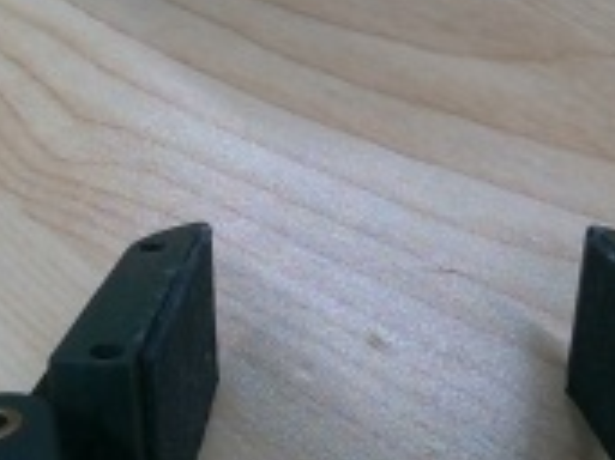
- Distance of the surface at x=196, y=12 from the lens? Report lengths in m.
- ~0.146 meters.
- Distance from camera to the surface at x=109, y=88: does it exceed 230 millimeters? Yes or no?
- No.
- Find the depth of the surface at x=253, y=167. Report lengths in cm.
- ~12.7 centimeters.
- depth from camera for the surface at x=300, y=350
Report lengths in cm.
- ~11.0 centimeters.
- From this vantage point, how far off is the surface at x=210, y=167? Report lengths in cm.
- ~12.7 centimeters.
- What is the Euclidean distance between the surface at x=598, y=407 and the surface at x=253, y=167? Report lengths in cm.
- ~6.4 centimeters.
